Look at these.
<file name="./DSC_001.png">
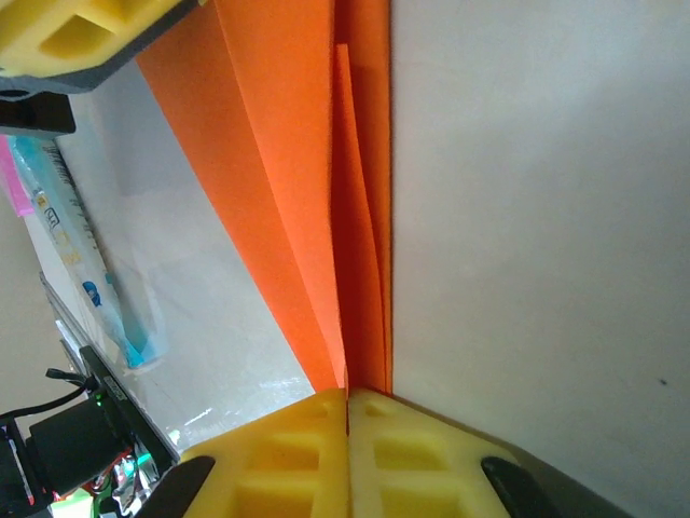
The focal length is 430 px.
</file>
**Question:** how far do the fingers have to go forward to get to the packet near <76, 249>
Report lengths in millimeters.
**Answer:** 138 mm.

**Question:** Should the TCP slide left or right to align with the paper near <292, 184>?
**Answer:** Left.

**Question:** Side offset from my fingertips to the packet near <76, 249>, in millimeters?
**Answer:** 149 mm to the left.

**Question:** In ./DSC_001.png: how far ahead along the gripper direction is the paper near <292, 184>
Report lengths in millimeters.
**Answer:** 11 mm.

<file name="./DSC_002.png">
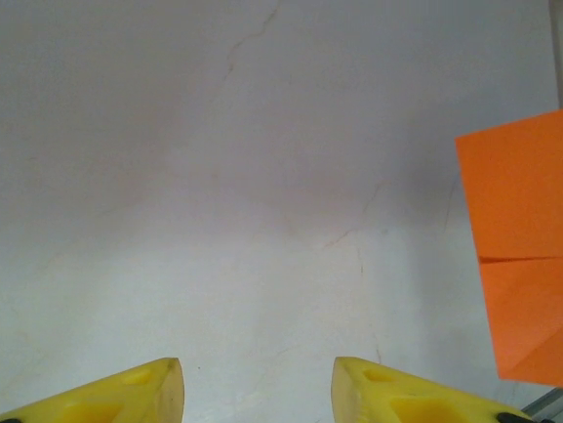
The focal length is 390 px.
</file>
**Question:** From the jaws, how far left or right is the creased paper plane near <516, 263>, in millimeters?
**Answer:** 195 mm to the right.

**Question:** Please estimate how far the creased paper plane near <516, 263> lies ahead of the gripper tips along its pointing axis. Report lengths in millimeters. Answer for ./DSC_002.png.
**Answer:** 179 mm.

